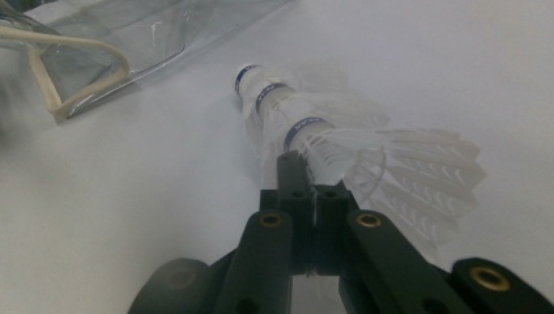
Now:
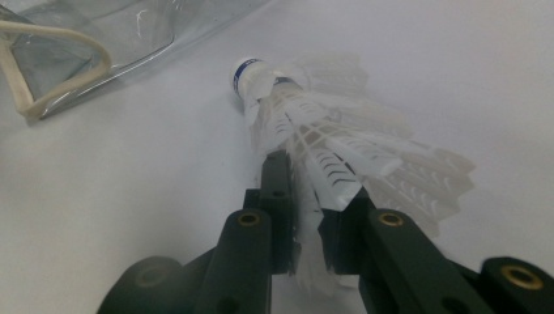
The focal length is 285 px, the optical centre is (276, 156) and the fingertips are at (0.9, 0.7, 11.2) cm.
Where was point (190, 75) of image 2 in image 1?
[198, 79]
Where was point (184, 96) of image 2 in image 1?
[193, 98]
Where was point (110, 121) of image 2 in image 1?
[127, 119]
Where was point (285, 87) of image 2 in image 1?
[280, 91]
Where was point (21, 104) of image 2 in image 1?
[51, 104]
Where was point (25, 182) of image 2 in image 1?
[55, 172]
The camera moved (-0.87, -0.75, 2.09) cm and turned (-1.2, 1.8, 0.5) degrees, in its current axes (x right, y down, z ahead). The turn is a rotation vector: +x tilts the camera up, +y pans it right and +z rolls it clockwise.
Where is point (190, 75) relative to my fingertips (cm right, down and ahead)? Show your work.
Match in image 1: (198, 79)
Lens distortion: small
Without the rotation = (198, 79) rotated by (1.2, -1.8, -0.5) degrees = (187, 73)
Disparity in x = 187 - 190 = -3 px, too small to triangulate
Depth ~ 20.2 cm
Right of the camera = (x - centre x) * depth / focal length = (190 - 276) * 20.2 / 285 = -6.1 cm
Down from the camera = (y - centre y) * depth / focal length = (75 - 156) * 20.2 / 285 = -5.7 cm
From the fingertips = (right, down, depth) - fingertips = (-6.1, -5.7, 20.2) - (0.9, 0.7, 11.2) = (-7.0, -6.4, 9.0) cm
Between the fingers? no
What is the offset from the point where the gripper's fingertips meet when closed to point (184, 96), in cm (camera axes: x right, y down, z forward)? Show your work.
Match in image 1: (193, 98)
Lens distortion: small
Without the rotation = (193, 98) rotated by (1.2, -1.8, -0.5) degrees = (182, 92)
Disparity in y = 92 - 96 = -4 px, too small to triangulate
Depth ~ 19.0 cm
Right of the camera = (x - centre x) * depth / focal length = (184 - 276) * 19.0 / 285 = -6.1 cm
Down from the camera = (y - centre y) * depth / focal length = (96 - 156) * 19.0 / 285 = -4.0 cm
From the fingertips = (right, down, depth) - fingertips = (-6.1, -4.0, 19.0) - (0.9, 0.7, 11.2) = (-7.0, -4.7, 7.8) cm
Between the fingers? no
